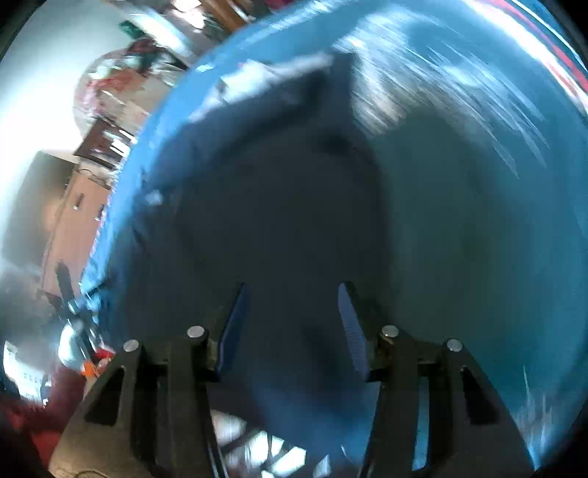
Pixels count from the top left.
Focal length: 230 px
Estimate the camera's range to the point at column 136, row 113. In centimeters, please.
128.9 cm

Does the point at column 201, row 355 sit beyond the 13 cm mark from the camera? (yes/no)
No

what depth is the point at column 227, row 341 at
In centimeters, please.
8.0 cm

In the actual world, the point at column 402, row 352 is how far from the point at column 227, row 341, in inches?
2.6 in

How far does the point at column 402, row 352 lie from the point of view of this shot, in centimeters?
6.3 cm

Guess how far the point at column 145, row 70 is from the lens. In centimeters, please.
133.8 cm

